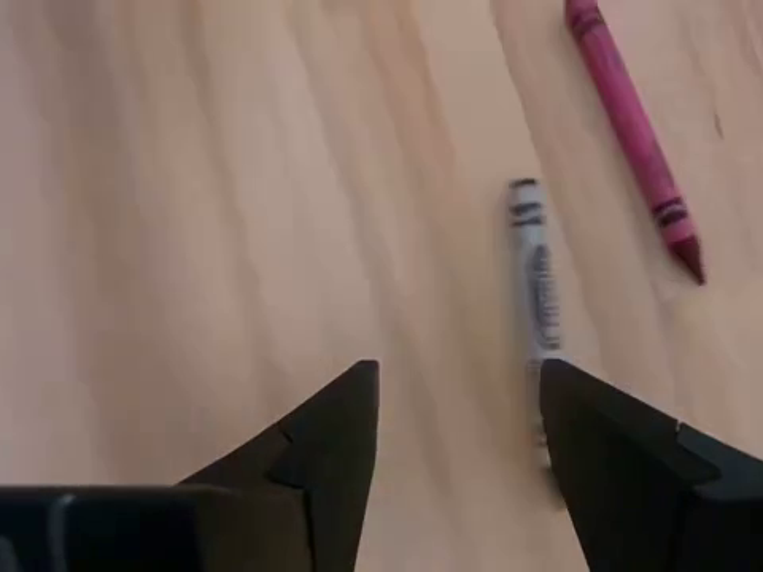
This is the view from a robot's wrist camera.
- Is the pink-maroon crayon at (x=587, y=23) inside the sphere of radius 190 millimetres centered on the gripper fingertips?
- Yes
- Determine whether the gripper lies to the right or left of the grey-white crayon at (x=534, y=277) in image coordinates.
- Left
- After the gripper moves 29 millimetres in its pointing direction, are the fingertips beyond the point level with the grey-white crayon at (x=534, y=277)?
- No
- To get the pink-maroon crayon at (x=587, y=23) to the grey-white crayon at (x=534, y=277), which way does it have to go in the frame: down or up?
- Down
